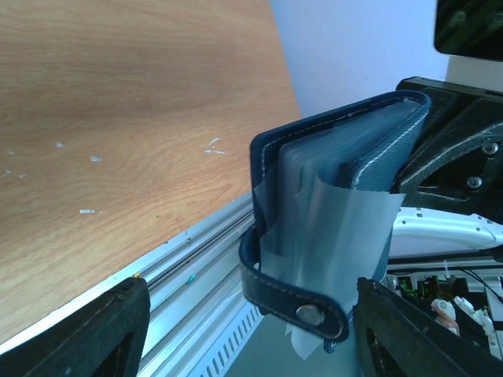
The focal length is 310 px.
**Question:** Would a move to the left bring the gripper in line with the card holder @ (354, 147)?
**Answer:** no

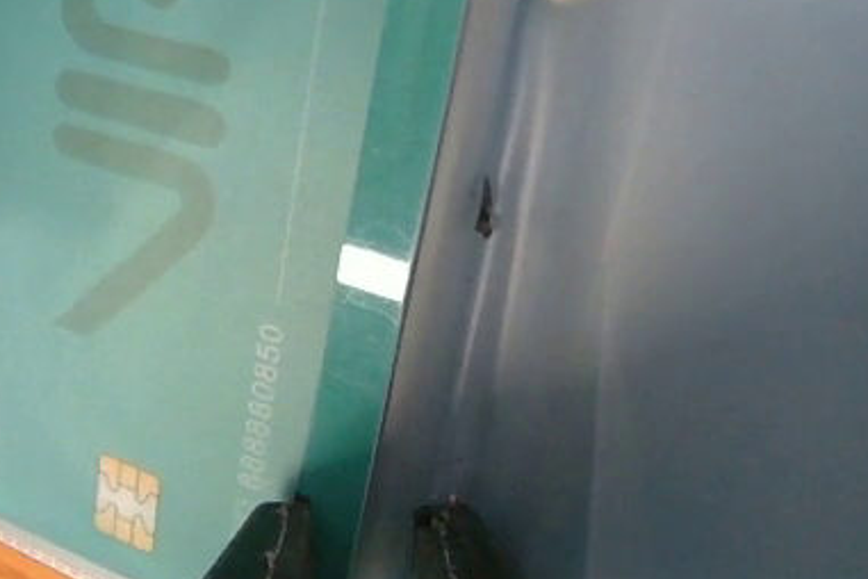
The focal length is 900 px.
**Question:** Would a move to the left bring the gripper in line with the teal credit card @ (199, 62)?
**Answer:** yes

